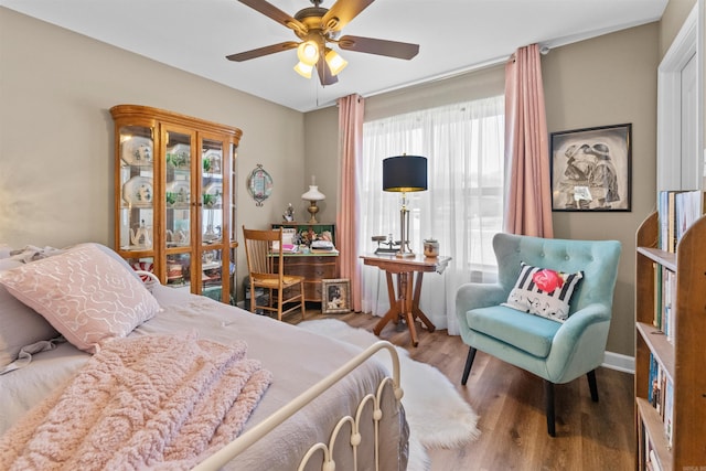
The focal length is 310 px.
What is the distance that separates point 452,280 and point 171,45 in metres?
3.19

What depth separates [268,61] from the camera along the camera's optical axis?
2781mm

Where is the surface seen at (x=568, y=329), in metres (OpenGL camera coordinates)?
(1.13, -0.49, -1.65)

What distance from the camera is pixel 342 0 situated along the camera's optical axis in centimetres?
150

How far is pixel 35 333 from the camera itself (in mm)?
1159

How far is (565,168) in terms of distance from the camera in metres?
2.51

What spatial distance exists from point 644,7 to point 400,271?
8.05 ft

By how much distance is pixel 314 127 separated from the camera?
4133 mm

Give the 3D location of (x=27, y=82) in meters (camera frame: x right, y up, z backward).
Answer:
(-2.25, 1.06, -2.17)

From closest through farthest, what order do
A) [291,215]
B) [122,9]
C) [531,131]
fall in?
[122,9], [531,131], [291,215]

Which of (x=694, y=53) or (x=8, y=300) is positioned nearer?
(x=8, y=300)

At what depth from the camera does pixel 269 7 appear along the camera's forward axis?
61.2 inches

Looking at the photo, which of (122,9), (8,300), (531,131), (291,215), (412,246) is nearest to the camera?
(8,300)

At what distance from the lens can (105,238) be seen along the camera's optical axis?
102 inches

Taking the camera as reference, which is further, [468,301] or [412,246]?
[412,246]

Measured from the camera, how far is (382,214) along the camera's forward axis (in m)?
3.52

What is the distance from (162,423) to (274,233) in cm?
241

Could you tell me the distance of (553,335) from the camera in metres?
1.75

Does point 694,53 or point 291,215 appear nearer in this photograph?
point 694,53

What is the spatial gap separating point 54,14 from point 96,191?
1.22m

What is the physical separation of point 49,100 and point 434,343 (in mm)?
3541

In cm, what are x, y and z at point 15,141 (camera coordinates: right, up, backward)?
(-230, 64, -214)

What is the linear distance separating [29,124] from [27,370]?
210cm
